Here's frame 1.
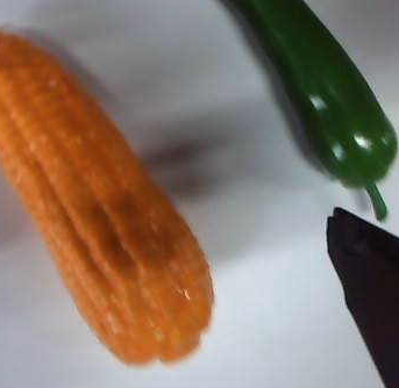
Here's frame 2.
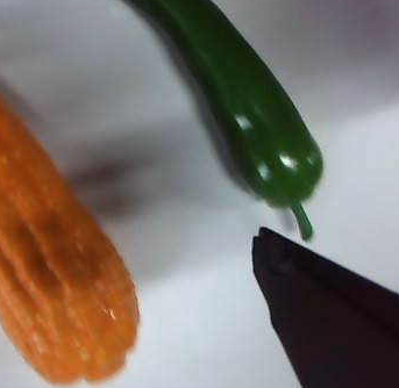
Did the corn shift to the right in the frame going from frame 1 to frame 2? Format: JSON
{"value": "no"}
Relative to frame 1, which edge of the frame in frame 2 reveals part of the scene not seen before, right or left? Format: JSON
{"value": "right"}
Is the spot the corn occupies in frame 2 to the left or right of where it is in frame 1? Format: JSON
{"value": "left"}
